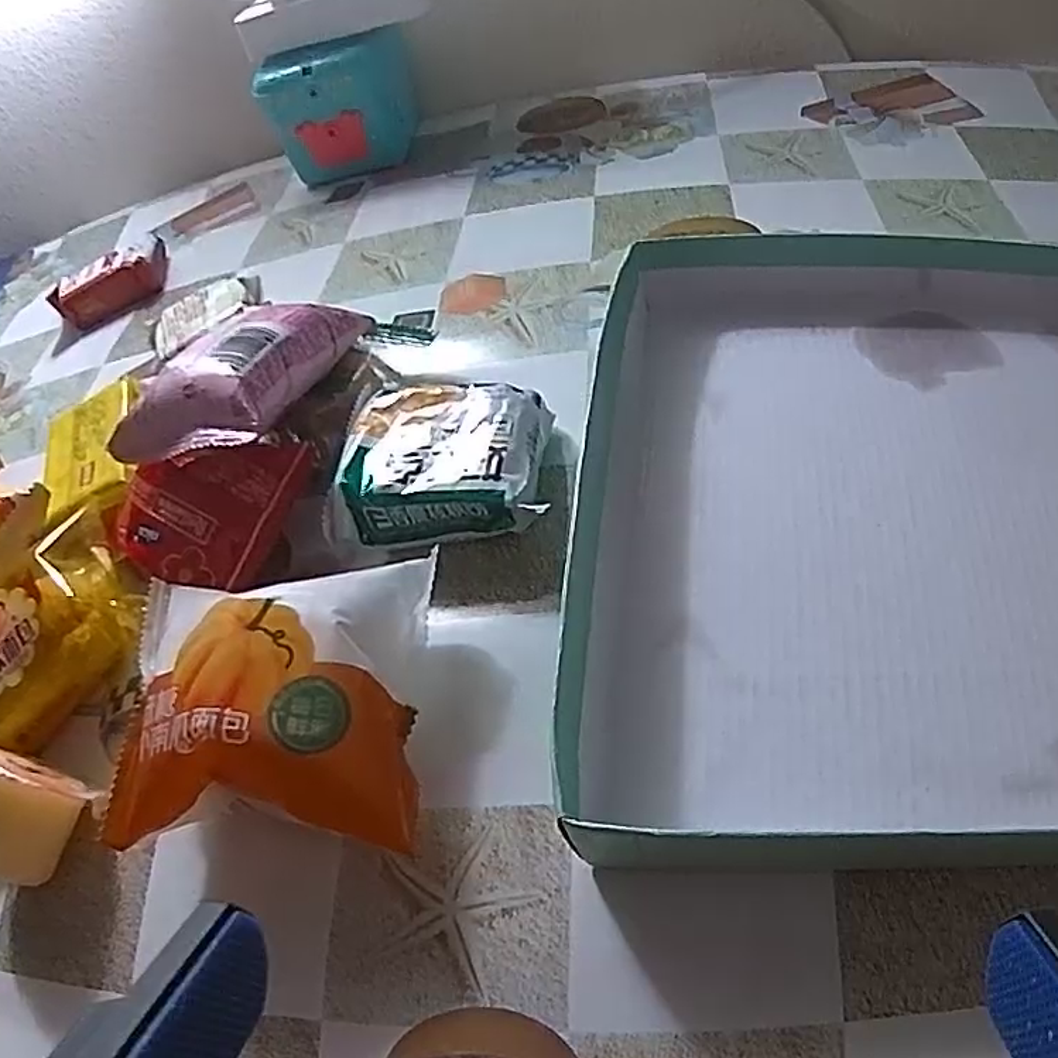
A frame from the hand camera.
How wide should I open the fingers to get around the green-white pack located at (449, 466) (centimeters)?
6.5
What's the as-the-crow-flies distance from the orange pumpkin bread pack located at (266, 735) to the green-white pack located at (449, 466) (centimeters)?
10.4
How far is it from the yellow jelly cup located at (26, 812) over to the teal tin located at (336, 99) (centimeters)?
39.4
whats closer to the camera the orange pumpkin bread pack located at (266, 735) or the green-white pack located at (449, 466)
orange pumpkin bread pack
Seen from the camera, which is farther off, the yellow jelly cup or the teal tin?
teal tin
